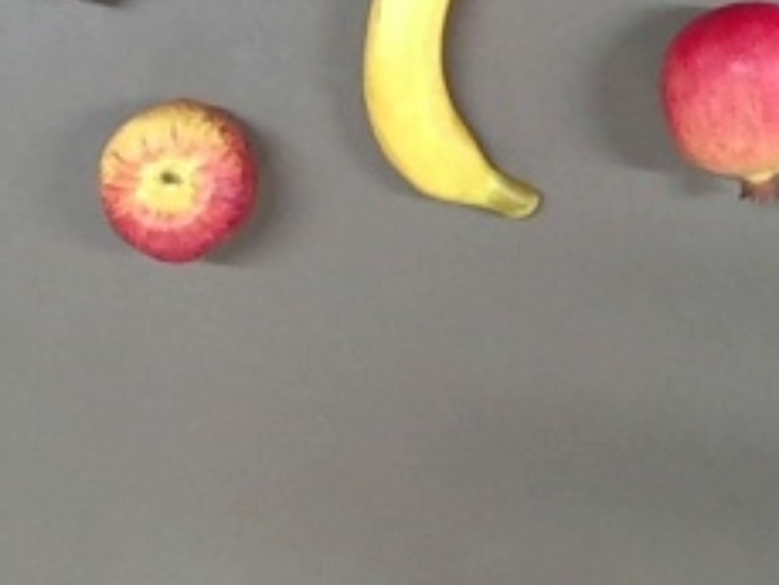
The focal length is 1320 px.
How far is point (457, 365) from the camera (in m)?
0.65
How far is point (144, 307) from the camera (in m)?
0.66
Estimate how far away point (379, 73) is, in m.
0.60
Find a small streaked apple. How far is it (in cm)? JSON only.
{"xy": [181, 175], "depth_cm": 58.5}
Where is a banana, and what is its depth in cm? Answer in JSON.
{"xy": [430, 147], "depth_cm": 60.2}
